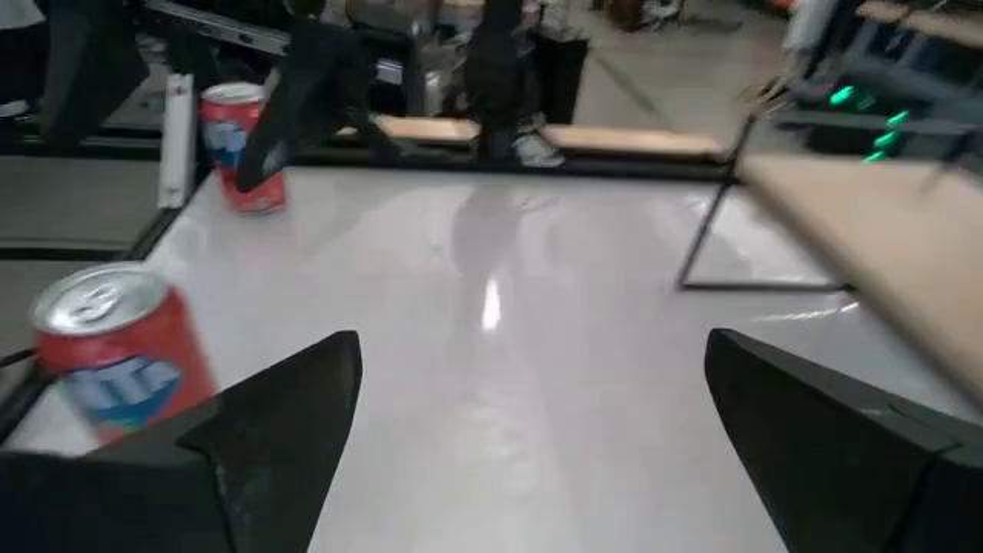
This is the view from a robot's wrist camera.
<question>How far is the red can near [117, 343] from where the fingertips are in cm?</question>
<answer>22.4 cm</answer>
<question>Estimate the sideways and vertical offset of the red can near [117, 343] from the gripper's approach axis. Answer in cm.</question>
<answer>left by 18.6 cm / down by 5.8 cm</answer>
